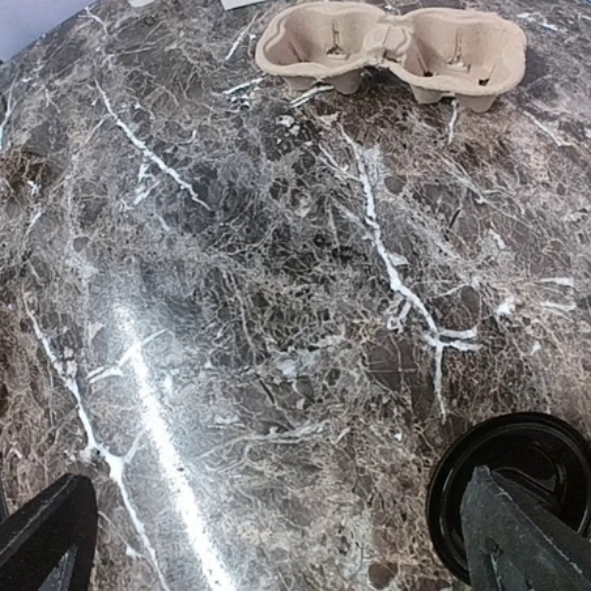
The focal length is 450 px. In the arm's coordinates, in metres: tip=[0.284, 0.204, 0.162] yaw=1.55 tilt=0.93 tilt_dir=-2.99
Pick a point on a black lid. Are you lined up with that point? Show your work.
Black lid: at (535, 450)
Going straight down, the gripper lands at: (341, 492)
Error right in the picture ≈ 0.102 m
Error up in the picture ≈ 0.011 m
Picture right, in the arm's axes = (cos(yaw), sin(yaw)) = (cos(1.55), sin(1.55)) = (0.021, 1.000)
Picture up, in the arm's axes = (-sin(yaw), cos(yaw)) = (-1.000, 0.021)
Move = error right × picture right + error up × picture up = 0.102 × (0.021, 1.000) + 0.011 × (-1.000, 0.021) = (-0.009, 0.102) m
Goal = tip + move = (0.284, 0.204) + (-0.009, 0.102) = (0.275, 0.306) m
Length of the move = √((-0.009)² + 0.102²) = 0.102 m
Lined up (within 0.02 m)? 0.102 ≥ 0.02, so no
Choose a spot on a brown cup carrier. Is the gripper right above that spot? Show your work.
Brown cup carrier: at (460, 54)
Going straight down, the gripper lands at: (341, 492)
Error right in the picture ≈ 0.126 m
Error up in the picture ≈ 0.319 m
Picture right, in the arm's axes = (cos(yaw), sin(yaw)) = (cos(1.55), sin(1.55)) = (0.021, 1.000)
Picture up, in the arm's axes = (-sin(yaw), cos(yaw)) = (-1.000, 0.021)
Move = error right × picture right + error up × picture up = 0.126 × (0.021, 1.000) + 0.319 × (-1.000, 0.021) = (-0.316, 0.133) m
Goal = tip + move = (0.284, 0.204) + (-0.316, 0.133) = (-0.032, 0.337) m
Length of the move = √((-0.316)² + 0.133²) = 0.343 m
Lined up (within 0.02 m)? 0.343 ≥ 0.02, so no
